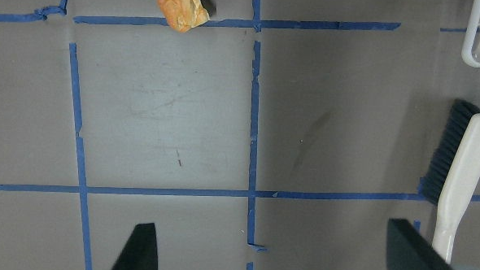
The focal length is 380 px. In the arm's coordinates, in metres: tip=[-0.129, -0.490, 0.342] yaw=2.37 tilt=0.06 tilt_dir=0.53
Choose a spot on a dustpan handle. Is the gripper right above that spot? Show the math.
Dustpan handle: at (479, 44)
Going straight down, the gripper lands at: (255, 91)
Gap right in the picture ≈ 0.248 m
Gap up in the picture ≈ 0.060 m
Picture right, in the arm's axes = (cos(yaw), sin(yaw)) = (cos(2.37), sin(2.37)) = (-0.717, 0.697)
Picture up, in the arm's axes = (-sin(yaw), cos(yaw)) = (-0.697, -0.717)
Move = gap right * picture right + gap up * picture up = 0.248 * (-0.717, 0.697) + 0.060 * (-0.697, -0.717) = (-0.220, 0.130) m
Target = tip + move = (-0.129, -0.490) + (-0.220, 0.130) = (-0.349, -0.360) m
Length of the move = sqrt((-0.220)^2 + 0.130^2) = 0.256 m
Lined up (within 0.02 m)? 0.256 >= 0.02, so no
